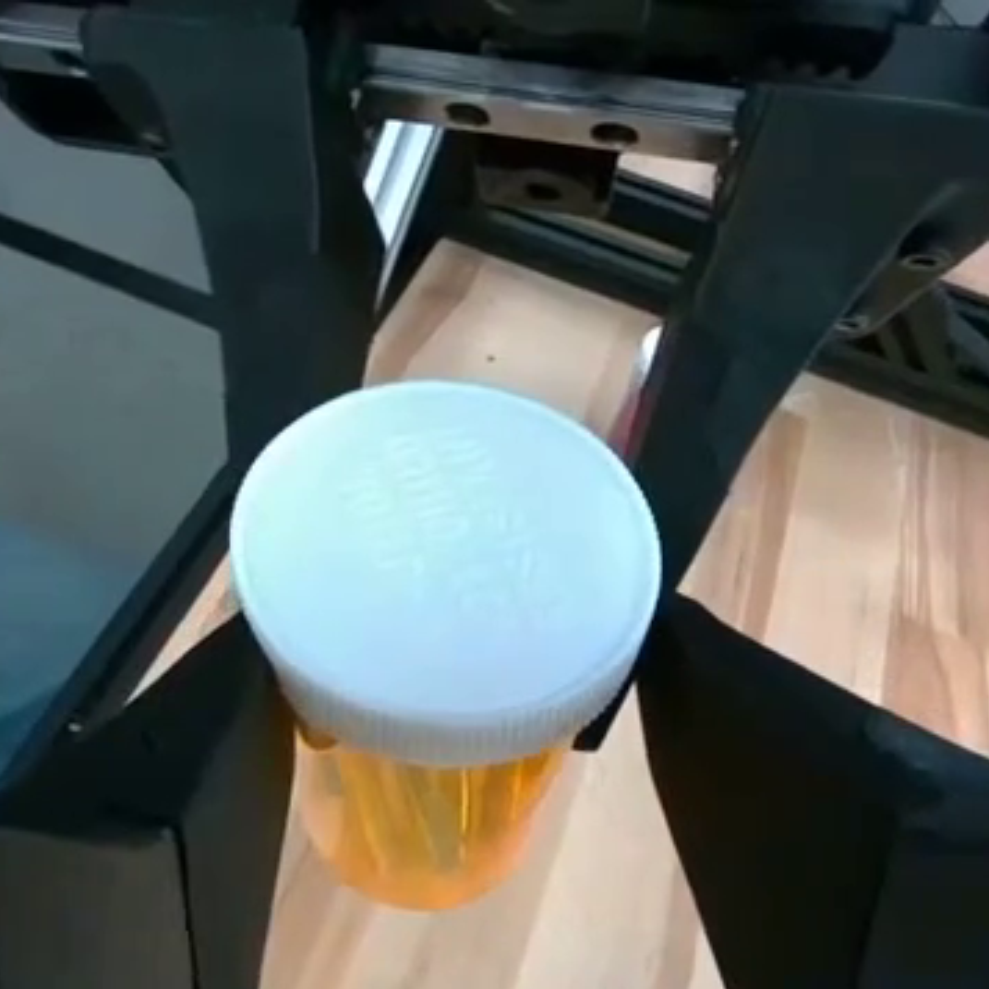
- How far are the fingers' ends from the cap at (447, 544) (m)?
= 0.024
